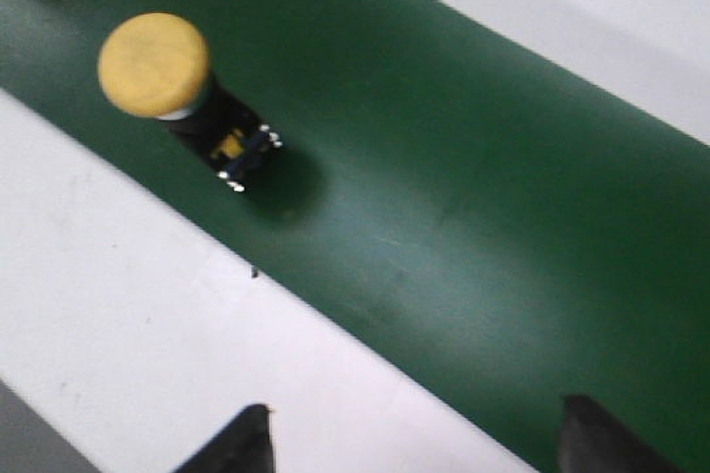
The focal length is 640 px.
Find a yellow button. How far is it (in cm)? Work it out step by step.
Position in the image: (154, 56)
Endpoints: (98, 65), (208, 65)
Size in pixels = 208 - 98 = 110 px
True size ≈ 3.5 cm
Distance = focal length × true size / size in pixels = 640 × 3.5 / 110 = 20.4 cm
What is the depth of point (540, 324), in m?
0.258
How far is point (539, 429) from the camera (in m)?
0.250
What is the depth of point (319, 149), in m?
0.288
